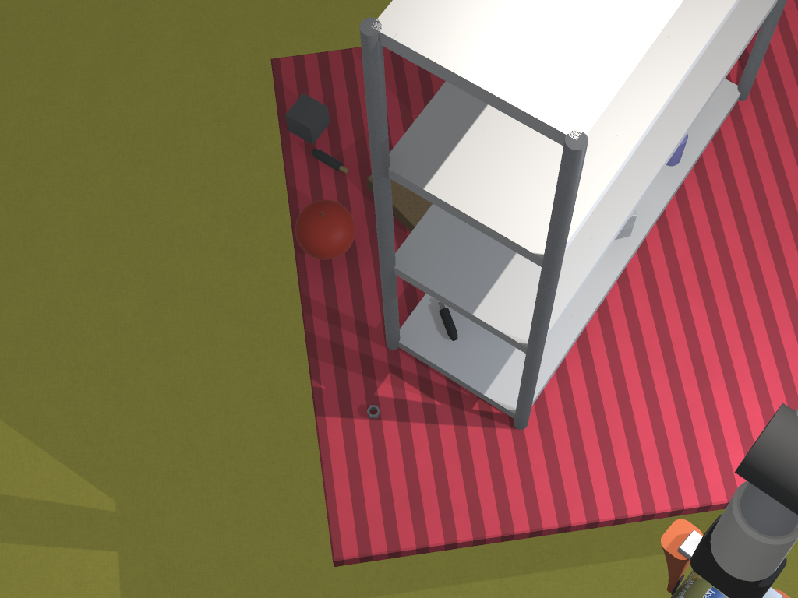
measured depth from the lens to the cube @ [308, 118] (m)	1.50
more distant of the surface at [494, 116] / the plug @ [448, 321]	plug @ [448, 321]
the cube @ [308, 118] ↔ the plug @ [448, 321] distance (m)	0.30
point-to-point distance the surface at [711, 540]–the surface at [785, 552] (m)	0.07
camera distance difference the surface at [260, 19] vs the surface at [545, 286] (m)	1.49
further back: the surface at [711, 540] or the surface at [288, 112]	surface at [288, 112]
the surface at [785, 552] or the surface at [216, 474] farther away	surface at [216, 474]
